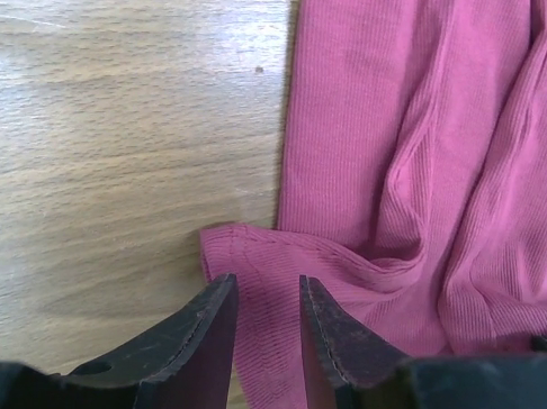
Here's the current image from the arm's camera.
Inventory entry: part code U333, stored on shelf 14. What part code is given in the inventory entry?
U333
Sideways, where's the ribbed cloth at 428,129 compared to the fingertips?
Right: 2.7 inches
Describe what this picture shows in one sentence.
A black two-fingered gripper reaches toward a crumpled pink ribbed cloth lying on a light wood-grain surface.
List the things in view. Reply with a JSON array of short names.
["pink cloth", "wooden surface", "black gripper fingers"]
I need the approach-axis distance from the fingertips to the ribbed cloth at 428,129.
Around 2.9 inches
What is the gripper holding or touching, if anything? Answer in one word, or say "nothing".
Cloth
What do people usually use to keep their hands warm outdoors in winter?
Gloves or mittens
